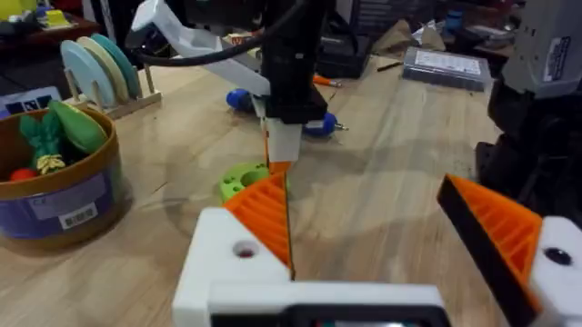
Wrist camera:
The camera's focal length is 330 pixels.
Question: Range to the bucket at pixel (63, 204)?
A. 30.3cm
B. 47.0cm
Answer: A

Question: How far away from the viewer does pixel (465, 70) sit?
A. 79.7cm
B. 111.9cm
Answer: A

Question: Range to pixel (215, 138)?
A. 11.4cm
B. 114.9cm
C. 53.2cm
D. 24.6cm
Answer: C

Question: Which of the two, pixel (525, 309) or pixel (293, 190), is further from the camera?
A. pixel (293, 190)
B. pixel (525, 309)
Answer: A

